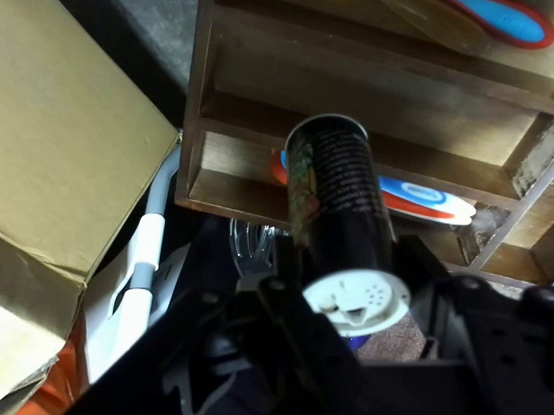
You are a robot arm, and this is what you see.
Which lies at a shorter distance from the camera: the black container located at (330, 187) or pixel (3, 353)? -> The black container located at (330, 187) sits closer.
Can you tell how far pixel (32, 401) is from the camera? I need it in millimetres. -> Around 397 mm.
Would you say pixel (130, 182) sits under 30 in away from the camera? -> yes
